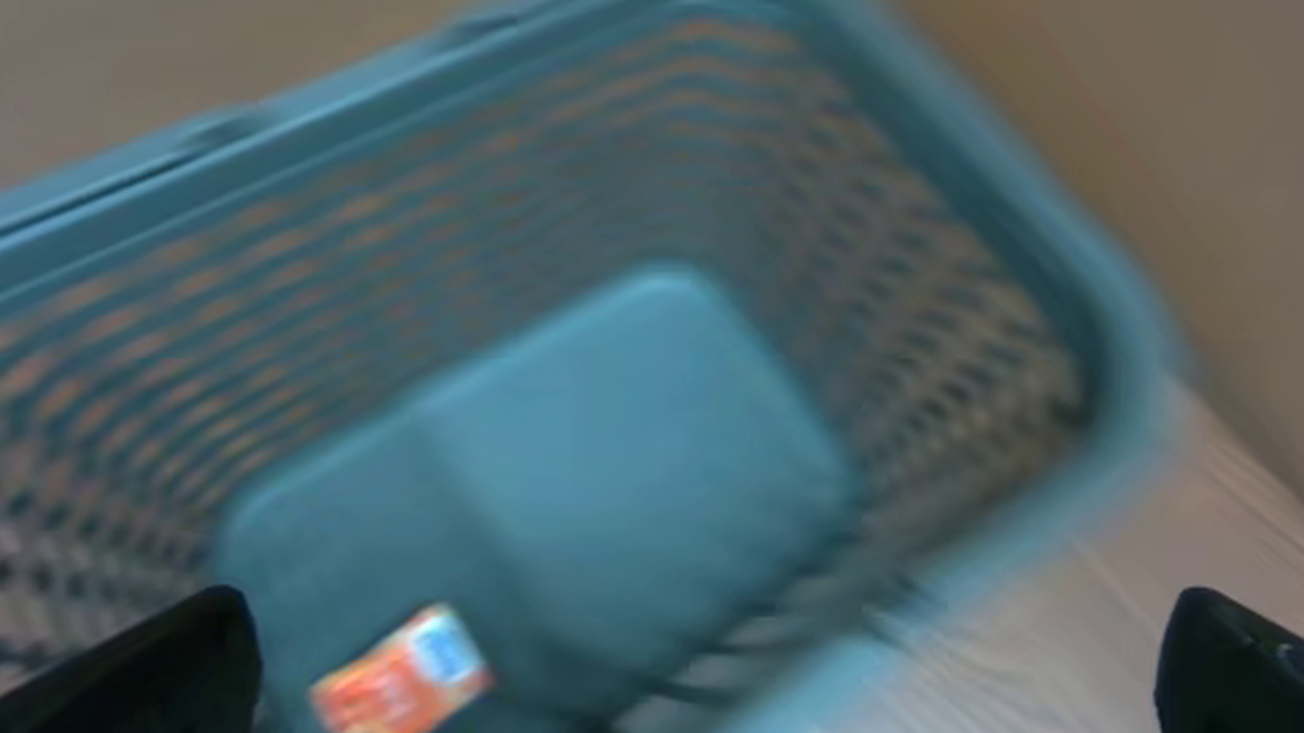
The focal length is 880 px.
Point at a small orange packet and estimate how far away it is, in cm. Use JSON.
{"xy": [394, 693], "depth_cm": 47.8}
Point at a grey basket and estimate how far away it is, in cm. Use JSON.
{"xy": [610, 330], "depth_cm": 59.3}
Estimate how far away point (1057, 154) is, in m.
0.661
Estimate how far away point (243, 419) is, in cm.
47.4
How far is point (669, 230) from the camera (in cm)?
58.7
